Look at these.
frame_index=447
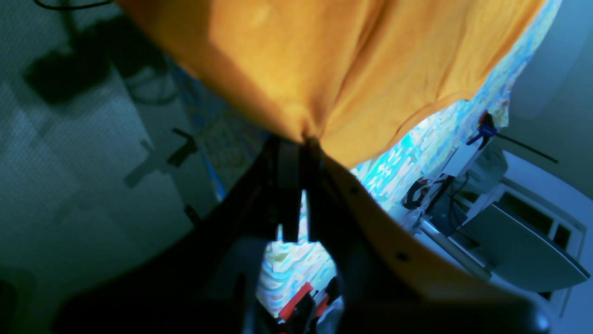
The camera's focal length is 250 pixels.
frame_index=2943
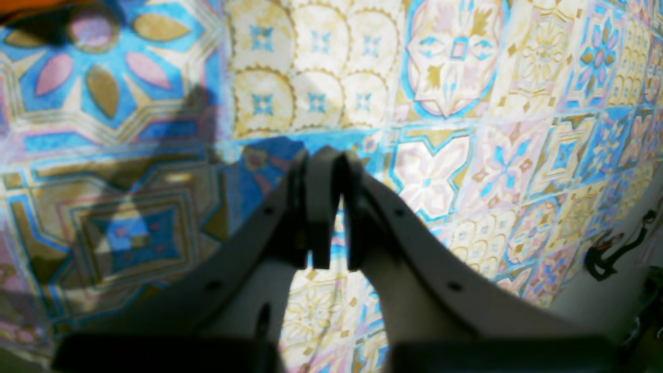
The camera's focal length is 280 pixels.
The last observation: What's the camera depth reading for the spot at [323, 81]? approximately 5.7 inches
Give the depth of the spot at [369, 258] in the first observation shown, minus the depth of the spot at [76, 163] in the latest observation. -2.0 inches
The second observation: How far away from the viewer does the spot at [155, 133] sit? approximately 4.8 inches
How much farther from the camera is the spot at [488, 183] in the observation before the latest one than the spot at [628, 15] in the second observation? 79.7 inches
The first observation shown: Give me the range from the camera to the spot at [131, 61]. approximately 28.6 inches
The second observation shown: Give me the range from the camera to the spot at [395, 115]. approximately 6.8 inches
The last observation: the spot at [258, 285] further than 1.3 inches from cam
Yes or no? yes
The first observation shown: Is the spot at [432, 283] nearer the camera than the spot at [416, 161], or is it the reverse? the spot at [432, 283]
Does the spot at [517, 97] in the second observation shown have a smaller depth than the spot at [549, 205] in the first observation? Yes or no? yes
